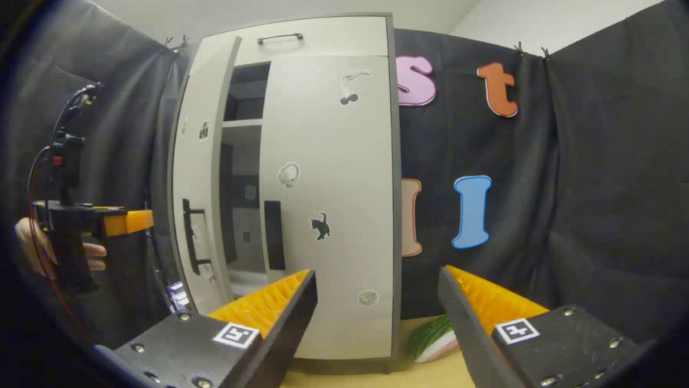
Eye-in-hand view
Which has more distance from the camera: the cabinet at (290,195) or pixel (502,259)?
pixel (502,259)
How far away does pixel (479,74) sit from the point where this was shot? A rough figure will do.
76 cm
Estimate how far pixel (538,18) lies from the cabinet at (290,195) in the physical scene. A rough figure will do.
177 cm
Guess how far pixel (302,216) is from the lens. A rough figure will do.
44 cm
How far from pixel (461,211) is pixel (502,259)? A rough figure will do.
32 cm
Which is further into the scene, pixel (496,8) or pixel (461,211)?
pixel (496,8)
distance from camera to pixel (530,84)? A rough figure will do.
75 cm
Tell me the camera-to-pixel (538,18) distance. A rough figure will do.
75 cm
